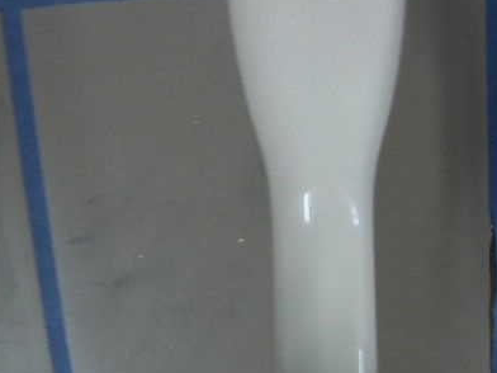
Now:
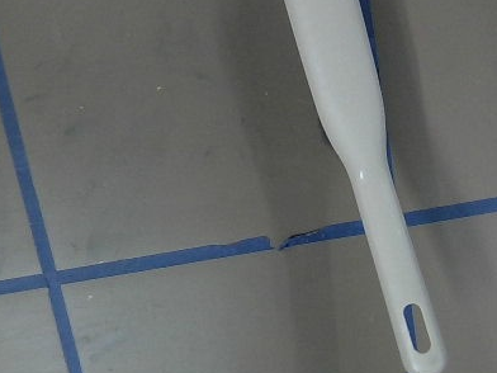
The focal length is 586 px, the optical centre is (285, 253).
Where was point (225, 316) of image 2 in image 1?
out of view
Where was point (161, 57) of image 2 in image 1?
[247, 206]
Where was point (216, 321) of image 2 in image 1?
out of view
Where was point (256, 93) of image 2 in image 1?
hidden
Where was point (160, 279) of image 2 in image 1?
out of view
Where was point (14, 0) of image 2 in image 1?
[68, 120]
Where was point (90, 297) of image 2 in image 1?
out of view
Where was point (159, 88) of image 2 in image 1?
[240, 241]
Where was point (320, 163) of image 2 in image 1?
[422, 342]
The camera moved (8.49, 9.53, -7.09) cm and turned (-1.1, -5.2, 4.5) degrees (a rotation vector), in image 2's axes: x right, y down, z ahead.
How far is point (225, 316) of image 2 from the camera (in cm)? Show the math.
Match in image 1: out of view, so can't triangulate
Depth by eye: about 40.9 cm
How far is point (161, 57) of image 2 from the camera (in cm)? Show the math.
Match in image 1: (247, 206)
Lens distortion: small
Without the rotation = (247, 206) rotated by (1.1, 5.2, -4.5) degrees = (296, 196)
Disparity in y = 196 - 57 = 139 px
Pixels from centre = 196 - 253 = -57 px
Depth = (focal length * move down - pixels from centre * move ahead) / disparity = (586 * 9.53 - (-57) * (-7.09)) / 139 = (5584.58 - 404.13) / 139 = 5180.45 / 139 = 37.3 cm
